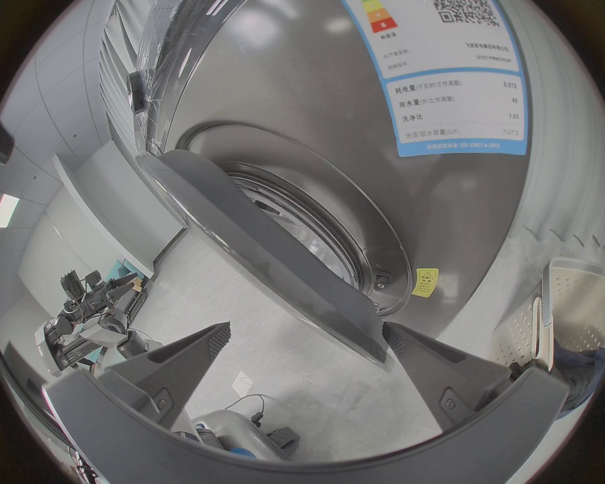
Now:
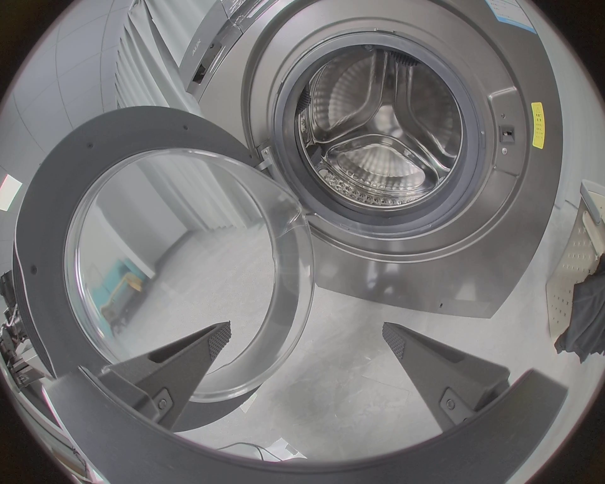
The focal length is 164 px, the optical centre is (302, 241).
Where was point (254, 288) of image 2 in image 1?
[239, 296]
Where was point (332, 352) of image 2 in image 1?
[291, 358]
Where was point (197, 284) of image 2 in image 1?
[193, 286]
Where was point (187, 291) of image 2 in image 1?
[185, 293]
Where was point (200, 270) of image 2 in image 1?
[196, 273]
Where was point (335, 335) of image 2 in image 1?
[294, 344]
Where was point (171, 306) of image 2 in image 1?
[172, 306]
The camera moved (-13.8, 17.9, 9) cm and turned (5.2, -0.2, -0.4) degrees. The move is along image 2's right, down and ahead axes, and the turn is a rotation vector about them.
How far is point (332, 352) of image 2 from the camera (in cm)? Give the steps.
In image 1: (291, 358)
Lens distortion: too large to triangulate
Estimated depth ≈ 44.1 cm
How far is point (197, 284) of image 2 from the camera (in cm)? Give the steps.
In image 1: (193, 286)
Lens distortion: too large to triangulate
Estimated depth ≈ 120.3 cm
